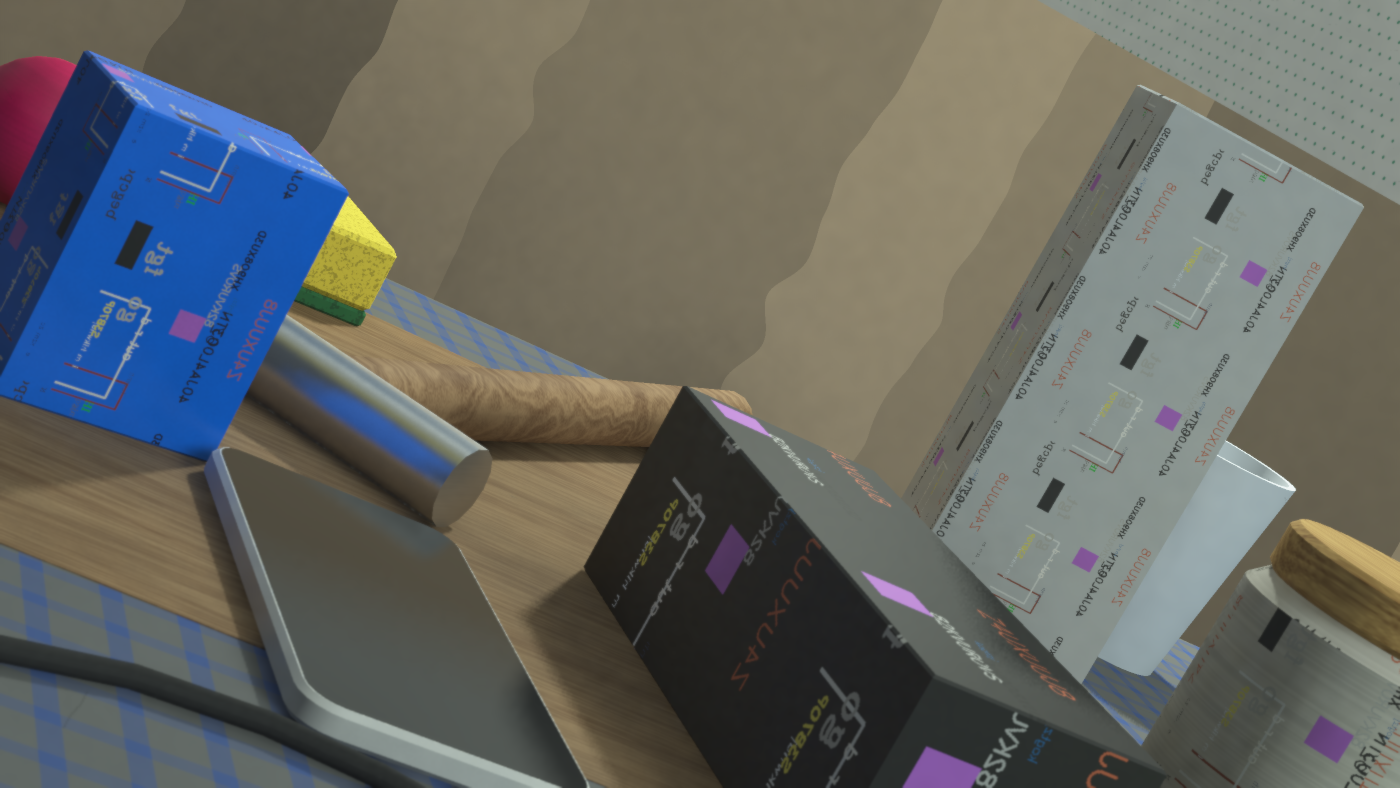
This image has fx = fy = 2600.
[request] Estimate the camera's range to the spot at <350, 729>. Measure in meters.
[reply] 0.564 m
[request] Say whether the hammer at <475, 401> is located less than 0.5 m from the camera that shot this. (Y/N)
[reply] N
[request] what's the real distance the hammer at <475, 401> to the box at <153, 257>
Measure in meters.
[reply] 0.189 m
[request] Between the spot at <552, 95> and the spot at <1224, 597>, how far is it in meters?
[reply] 0.510 m
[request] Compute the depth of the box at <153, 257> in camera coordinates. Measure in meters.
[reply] 0.671 m
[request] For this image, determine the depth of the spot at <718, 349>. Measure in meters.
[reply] 1.371 m
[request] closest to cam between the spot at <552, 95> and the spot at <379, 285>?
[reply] the spot at <379, 285>
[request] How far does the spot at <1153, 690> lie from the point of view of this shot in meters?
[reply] 1.081 m
